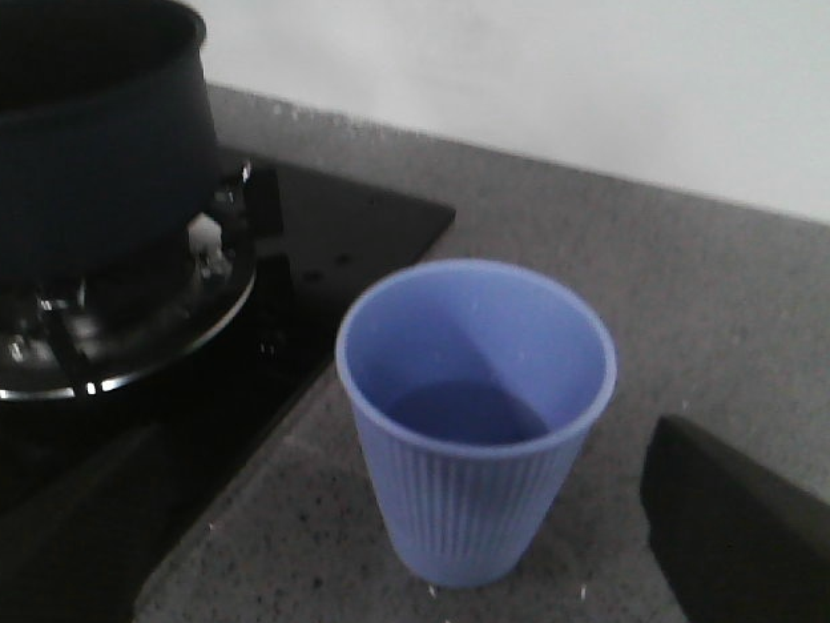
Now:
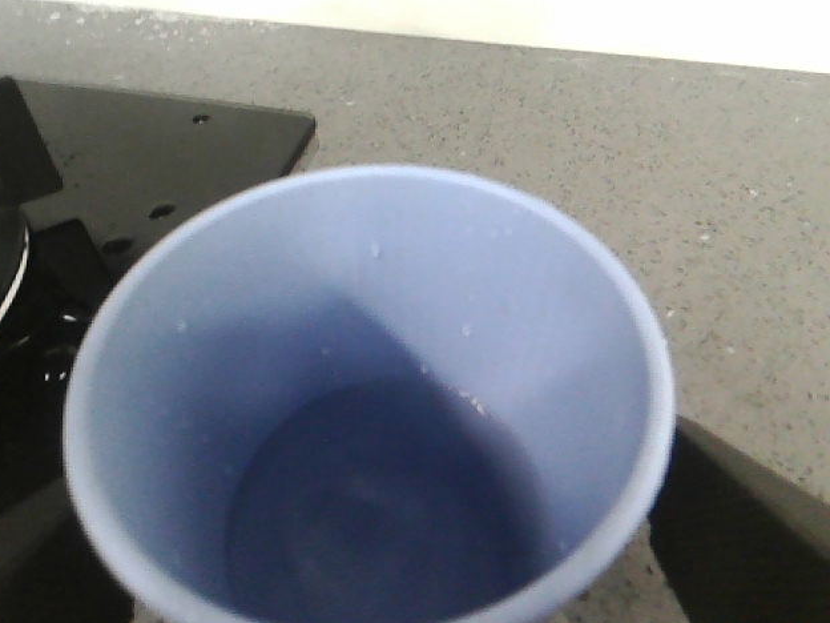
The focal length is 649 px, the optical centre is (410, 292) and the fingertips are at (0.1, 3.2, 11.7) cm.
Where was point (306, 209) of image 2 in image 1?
[444, 282]
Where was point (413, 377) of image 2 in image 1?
[486, 380]
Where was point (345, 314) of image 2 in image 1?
[454, 338]
